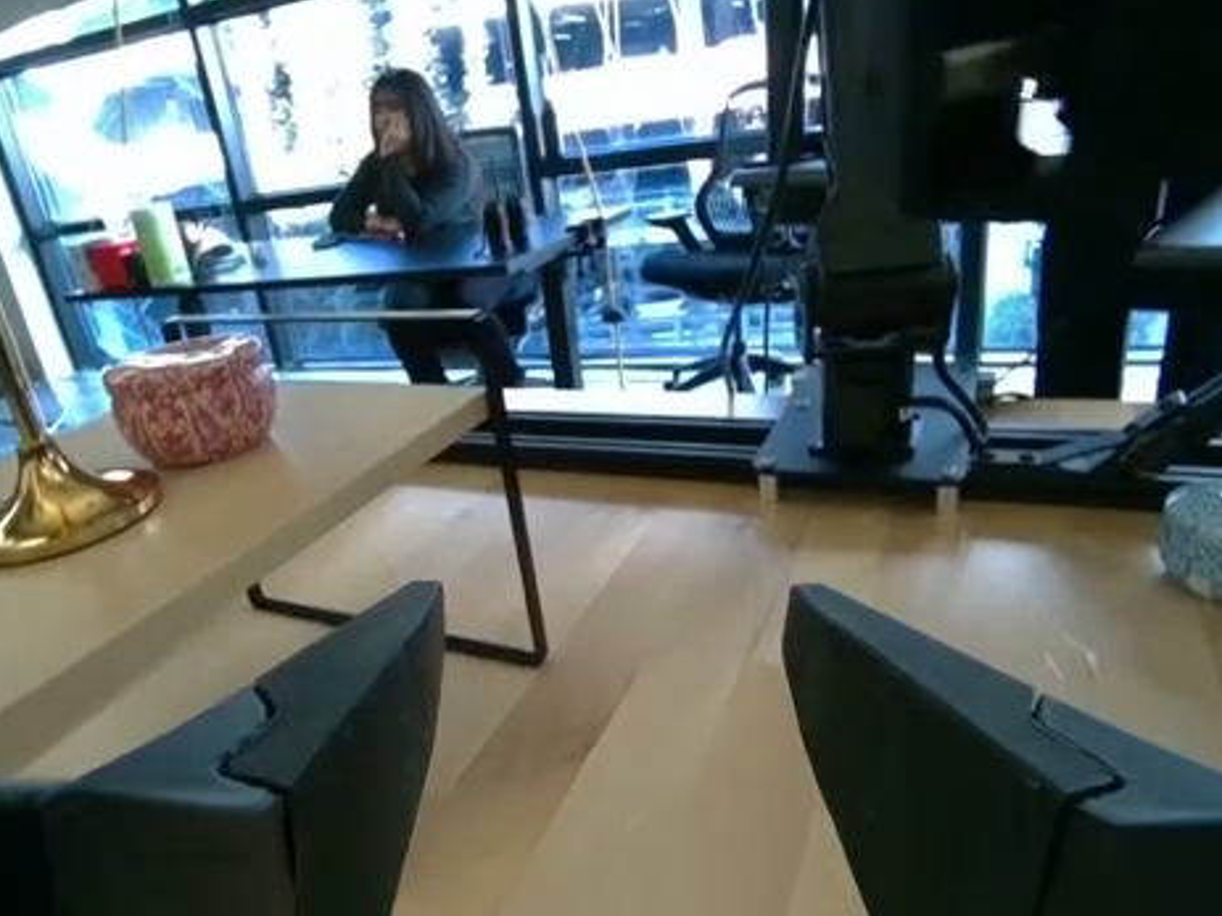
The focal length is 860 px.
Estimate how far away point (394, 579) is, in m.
0.544
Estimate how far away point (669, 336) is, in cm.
319.2
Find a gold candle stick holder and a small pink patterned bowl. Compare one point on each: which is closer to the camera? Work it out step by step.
Gold candle stick holder: at (69, 505), depth ~ 29.4 cm
Small pink patterned bowl: at (193, 392), depth ~ 32.8 cm
Comparison: 29.4 < 32.8
Closer: gold candle stick holder
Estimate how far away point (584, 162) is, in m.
3.354
